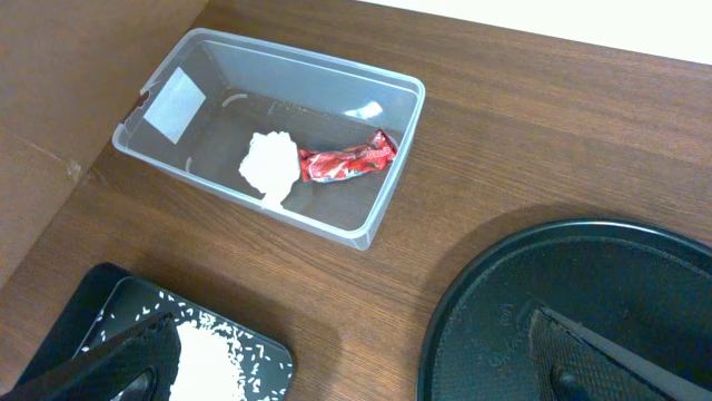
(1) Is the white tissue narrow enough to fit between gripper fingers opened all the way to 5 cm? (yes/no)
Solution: No.
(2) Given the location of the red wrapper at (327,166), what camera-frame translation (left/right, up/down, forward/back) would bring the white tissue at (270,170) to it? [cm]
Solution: right: 7.0, up: 0.4, back: 0.9
